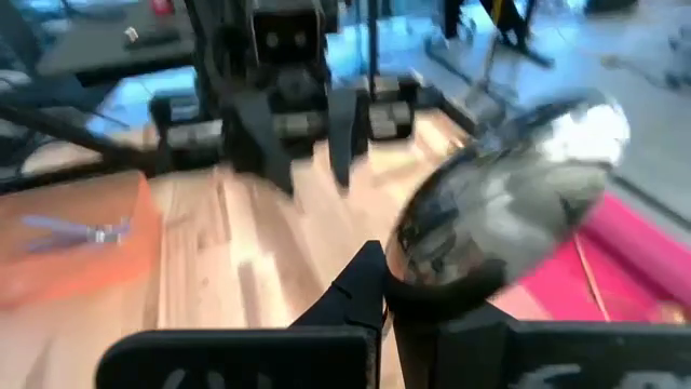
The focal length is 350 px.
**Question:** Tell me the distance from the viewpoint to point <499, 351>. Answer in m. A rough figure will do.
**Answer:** About 0.04 metres.

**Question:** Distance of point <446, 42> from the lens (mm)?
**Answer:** Its depth is about 3283 millimetres.

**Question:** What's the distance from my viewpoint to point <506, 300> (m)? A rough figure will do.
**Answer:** The camera is 0.37 metres from point <506, 300>.

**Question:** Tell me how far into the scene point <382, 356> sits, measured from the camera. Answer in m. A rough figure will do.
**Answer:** Close to 0.33 metres.

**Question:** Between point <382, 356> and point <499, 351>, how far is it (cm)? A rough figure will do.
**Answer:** Approximately 32 centimetres.

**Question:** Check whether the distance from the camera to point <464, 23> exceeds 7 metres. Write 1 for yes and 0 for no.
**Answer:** 0

